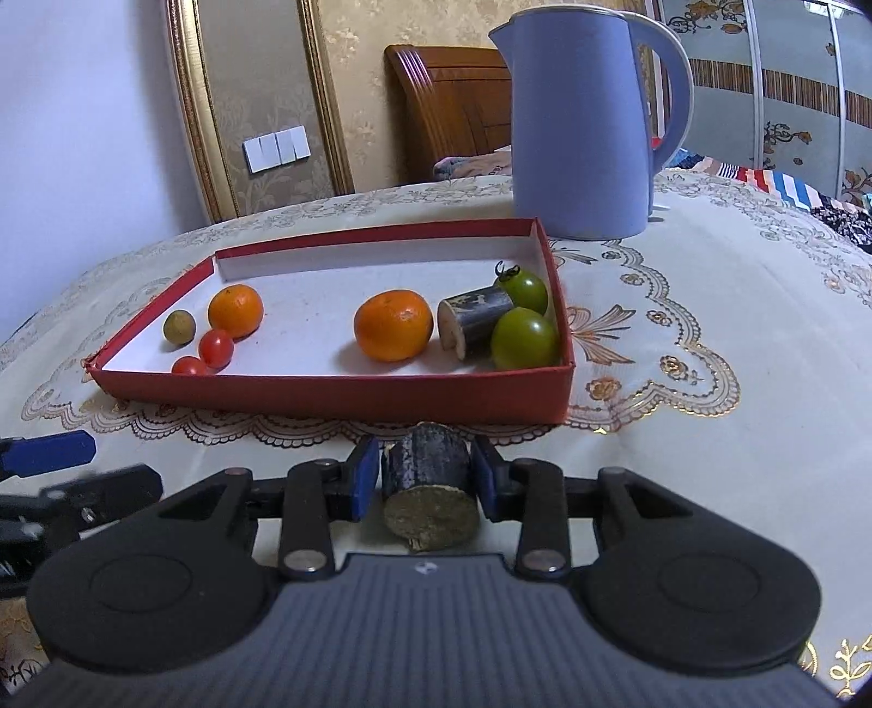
### Tell me the distance between the camera and the green fruit at column 522, row 286.
(1) 0.139 meters (2) 0.218 meters (3) 0.057 meters (4) 0.089 meters
(2)

### How wide do my fingers need to spread to hold the big orange at column 395, row 323?
(1) 0.061 meters (2) 0.043 meters
(2)

### Out of the big orange at column 395, row 323 and the tall blue kettle, which is closer in?
(1) the big orange (2) the tall blue kettle
(1)

### how far away is the red cardboard tray from the camera in this shot
(1) 0.509 meters (2) 0.115 meters (3) 0.242 meters (4) 0.055 meters
(3)

